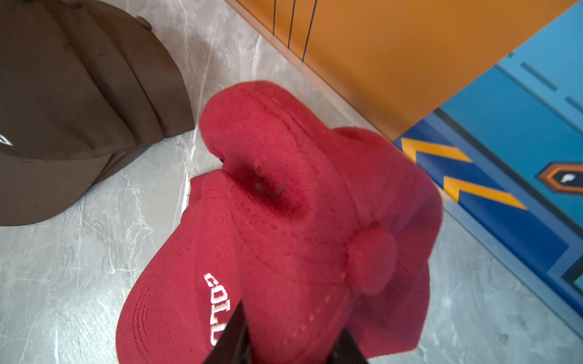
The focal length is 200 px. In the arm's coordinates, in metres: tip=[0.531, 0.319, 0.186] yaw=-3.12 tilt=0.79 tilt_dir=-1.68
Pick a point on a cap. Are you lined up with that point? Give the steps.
Cap: pixel (94, 97)
Spot straight below the gripper: (268, 267)
Error right in the image ≈ -0.166 m
Error up in the image ≈ 0.139 m
Image right, in the arm's axes = (cos(yaw), sin(yaw)) = (cos(-3.12), sin(-3.12)) = (-1.000, -0.022)
Image up, in the arm's axes = (-sin(yaw), cos(yaw)) = (0.022, -1.000)
Move = error right × image right + error up × image up = -0.166 × (-1.000, -0.022) + 0.139 × (0.022, -1.000) = (0.169, -0.135) m
Target = tip + move = (0.531, 0.319) + (0.169, -0.135) = (0.700, 0.184) m
Distance to move = √(0.169² + (-0.135)²) = 0.216 m
Lined up (within 0.02 m)? 0.216 ≥ 0.02, so no
